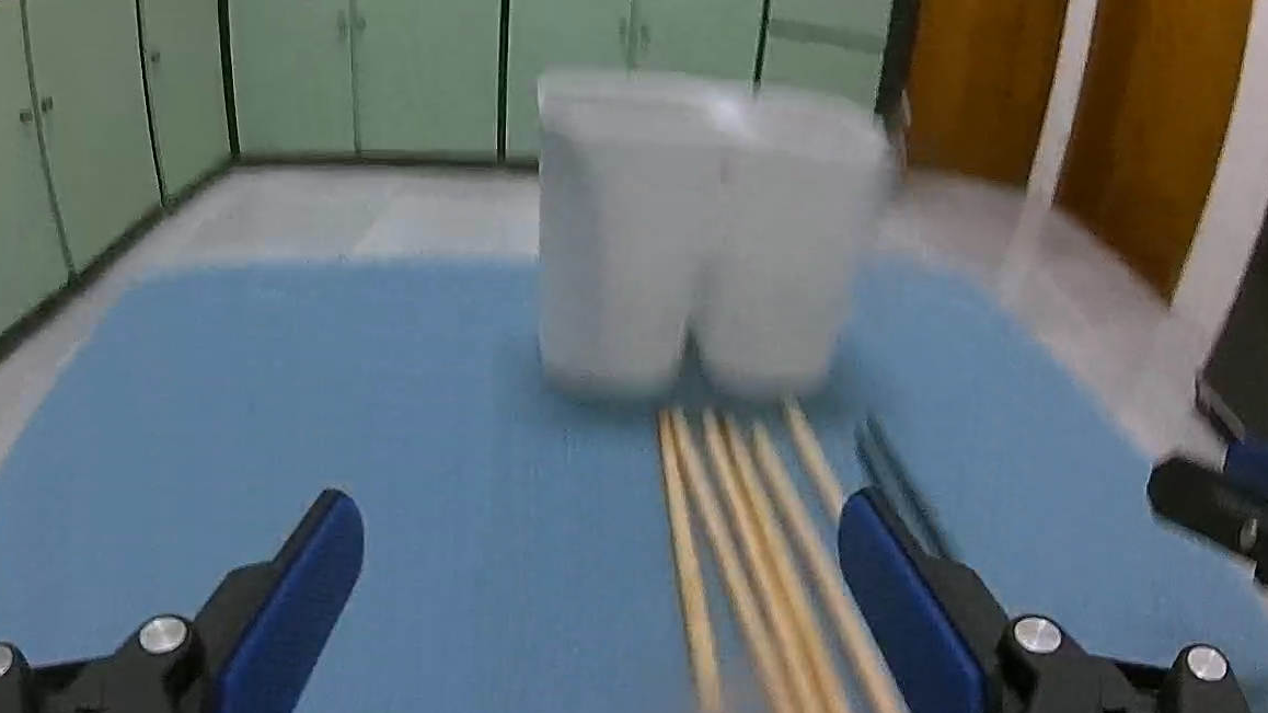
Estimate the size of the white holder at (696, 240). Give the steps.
Actual size ≈ 14.0 cm
Opposite edges: (715, 384), (718, 80)
Apparent size = √((718 - 715)² + (384 - 80)²) = 304 px
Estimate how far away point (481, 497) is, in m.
0.237
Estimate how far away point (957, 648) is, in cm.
6.7
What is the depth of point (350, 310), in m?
0.342
